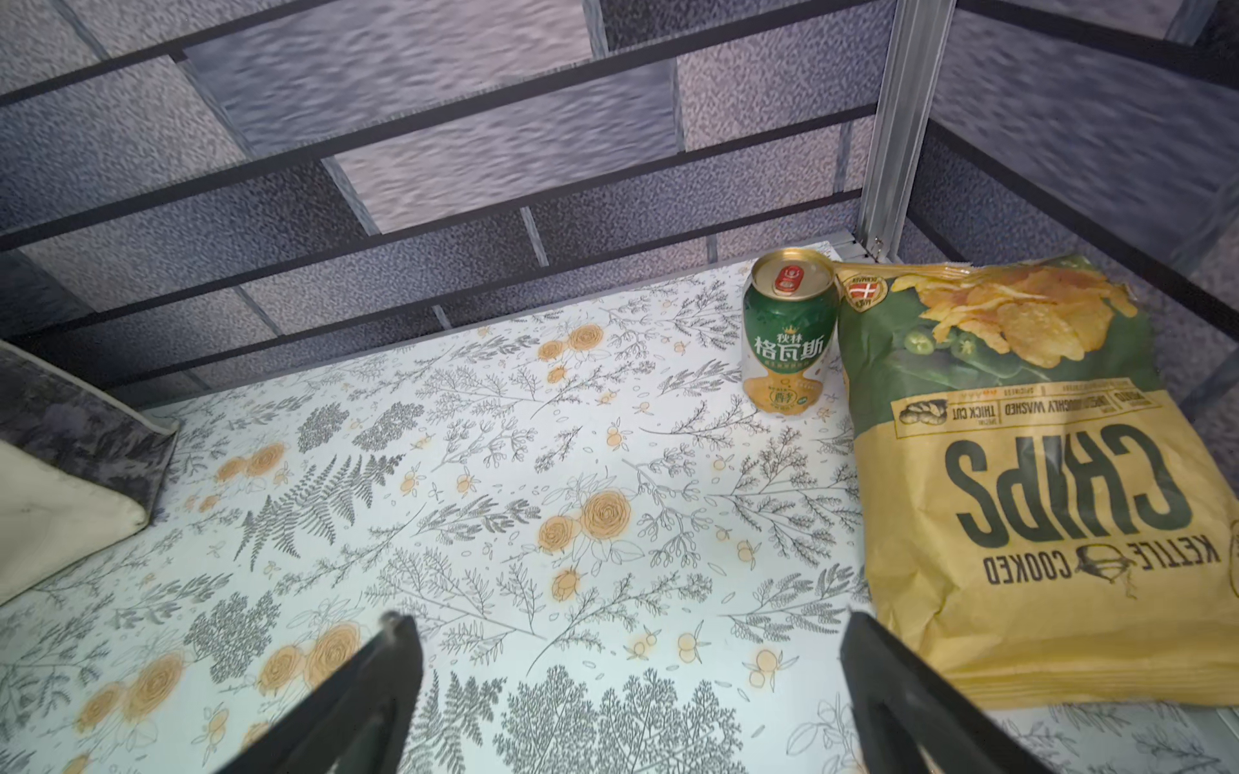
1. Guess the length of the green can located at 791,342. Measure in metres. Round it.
I'd put the green can located at 791,342 at 0.12 m.
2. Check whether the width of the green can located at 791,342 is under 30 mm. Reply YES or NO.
NO.
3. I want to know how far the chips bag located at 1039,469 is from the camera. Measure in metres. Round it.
About 0.24 m.
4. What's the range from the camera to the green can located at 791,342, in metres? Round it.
It's about 0.30 m away.
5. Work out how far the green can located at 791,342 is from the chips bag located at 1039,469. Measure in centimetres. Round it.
About 15 cm apart.
